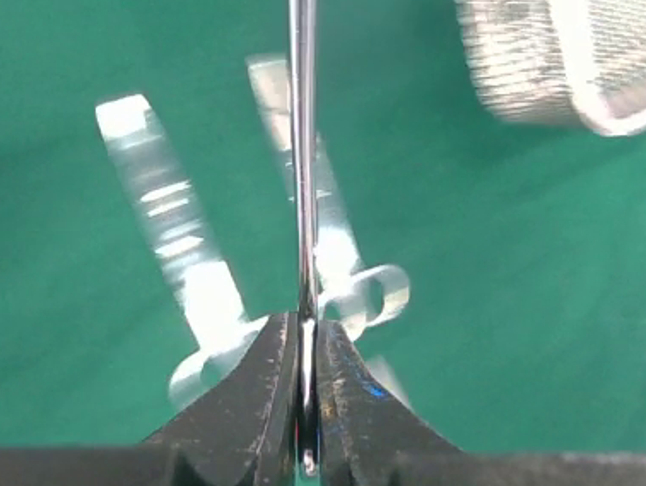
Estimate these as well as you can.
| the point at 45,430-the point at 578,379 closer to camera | the point at 45,430 |
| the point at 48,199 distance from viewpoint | 9.7 in |
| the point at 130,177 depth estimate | 10.3 in |
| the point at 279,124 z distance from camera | 11.4 in |
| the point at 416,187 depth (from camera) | 12.9 in |
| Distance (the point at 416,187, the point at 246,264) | 3.7 in |
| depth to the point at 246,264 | 11.4 in |
